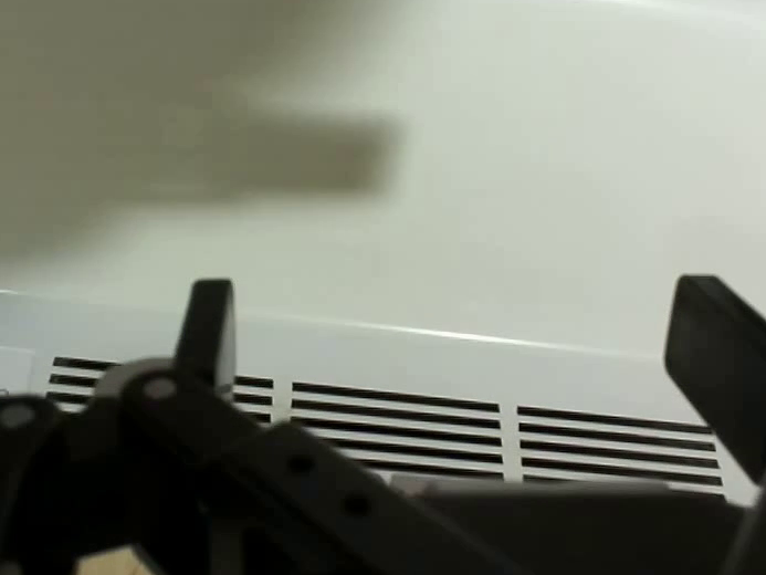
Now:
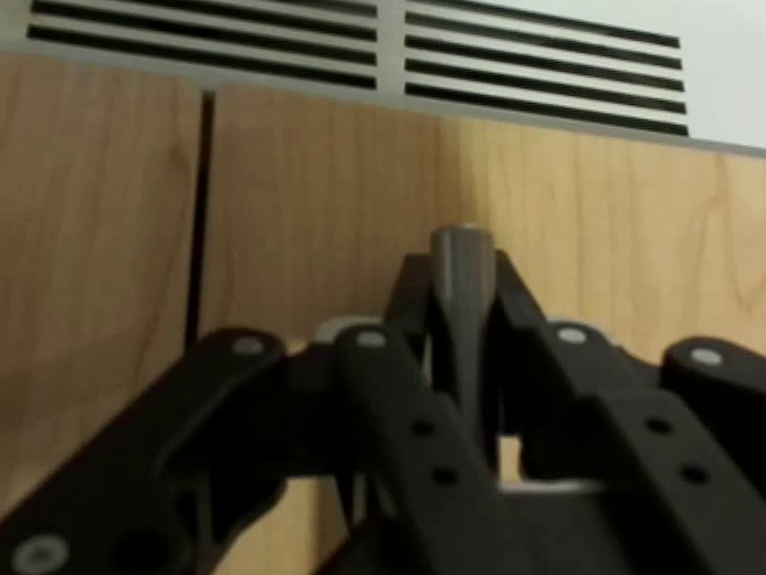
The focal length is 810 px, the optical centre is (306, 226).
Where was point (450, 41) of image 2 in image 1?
[554, 442]
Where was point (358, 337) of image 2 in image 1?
on the gripper
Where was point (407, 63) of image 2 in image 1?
[523, 461]
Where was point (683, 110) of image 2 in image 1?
[719, 481]
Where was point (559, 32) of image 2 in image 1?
[629, 429]
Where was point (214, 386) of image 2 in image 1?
on the gripper
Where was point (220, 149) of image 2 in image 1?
hidden
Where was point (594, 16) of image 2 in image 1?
[653, 415]
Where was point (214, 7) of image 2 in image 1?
[397, 430]
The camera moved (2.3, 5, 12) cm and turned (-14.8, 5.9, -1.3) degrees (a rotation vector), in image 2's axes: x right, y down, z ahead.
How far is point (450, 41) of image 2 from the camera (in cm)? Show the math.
Same point in image 1: (554, 442)
Lens distortion: small
With the camera's turn undone = (554, 442) rotated by (14.8, -5.9, 1.3) degrees = (456, 229)
Disparity in y = 229 - 41 = 188 px
Pixels from centre = 229 - 226 = 3 px
Depth = (focal length * move down - pixels from centre * move ahead) / disparity = (810 * 5 - 3 * 12) / 188 = (4050 - 36) / 188 = 4014 / 188 = 21.4 cm
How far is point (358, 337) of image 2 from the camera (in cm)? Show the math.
Same point in image 1: it moves with the camera, so can't triangulate
Depth: about 12.5 cm
